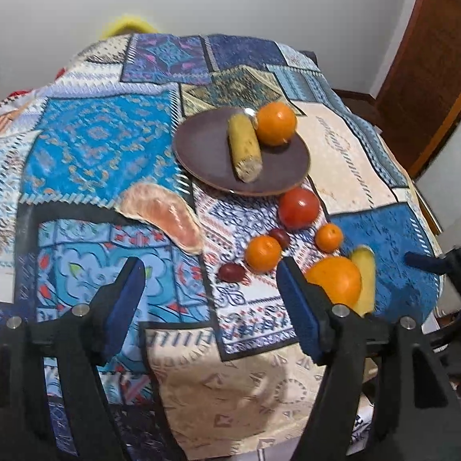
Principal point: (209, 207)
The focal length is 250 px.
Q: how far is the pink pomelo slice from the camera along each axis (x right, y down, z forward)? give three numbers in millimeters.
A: -47, 17, 256
